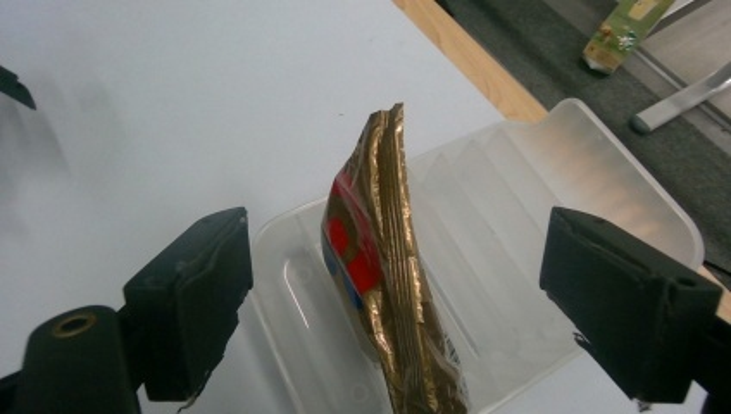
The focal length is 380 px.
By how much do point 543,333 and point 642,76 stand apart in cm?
137.5

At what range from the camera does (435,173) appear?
303 millimetres

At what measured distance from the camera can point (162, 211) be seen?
0.29m

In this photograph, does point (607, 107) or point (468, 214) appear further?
point (607, 107)

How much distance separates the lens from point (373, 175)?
10.3 cm

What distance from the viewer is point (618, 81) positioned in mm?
1234

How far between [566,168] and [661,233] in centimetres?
7.1

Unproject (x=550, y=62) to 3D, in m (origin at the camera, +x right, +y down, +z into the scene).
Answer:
(0.622, -0.480, 1.246)

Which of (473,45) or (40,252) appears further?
(473,45)

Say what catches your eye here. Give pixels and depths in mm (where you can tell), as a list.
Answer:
- clear plastic tub [604, 185]
- gold foil packet [388, 285]: 101 mm

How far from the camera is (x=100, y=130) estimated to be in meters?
0.31

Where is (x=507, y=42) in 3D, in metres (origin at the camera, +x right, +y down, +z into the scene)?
(0.485, -0.558, 1.267)

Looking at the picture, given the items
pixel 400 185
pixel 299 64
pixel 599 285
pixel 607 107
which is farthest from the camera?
pixel 607 107

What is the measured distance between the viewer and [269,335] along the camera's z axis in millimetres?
257

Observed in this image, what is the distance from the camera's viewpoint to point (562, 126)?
25.9cm

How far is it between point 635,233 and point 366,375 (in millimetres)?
197

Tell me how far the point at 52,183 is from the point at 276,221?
20.1cm

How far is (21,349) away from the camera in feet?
0.80
